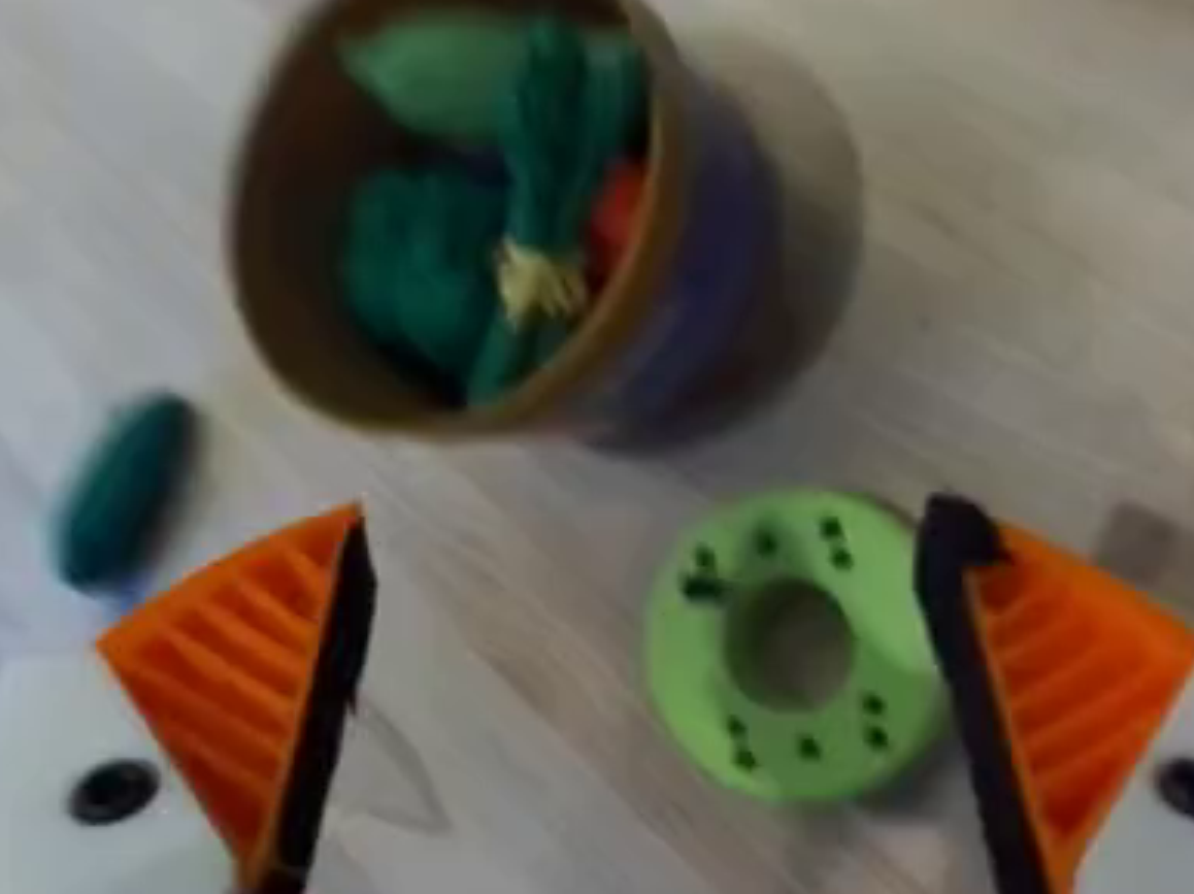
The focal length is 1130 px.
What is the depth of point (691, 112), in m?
0.27
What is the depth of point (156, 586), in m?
0.46
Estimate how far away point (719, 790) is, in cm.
33.4
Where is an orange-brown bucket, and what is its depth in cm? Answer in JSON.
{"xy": [626, 369], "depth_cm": 27.7}
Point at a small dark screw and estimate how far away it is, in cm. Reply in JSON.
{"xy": [115, 787], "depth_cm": 14.7}
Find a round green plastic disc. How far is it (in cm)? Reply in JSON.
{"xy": [805, 536], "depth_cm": 30.6}
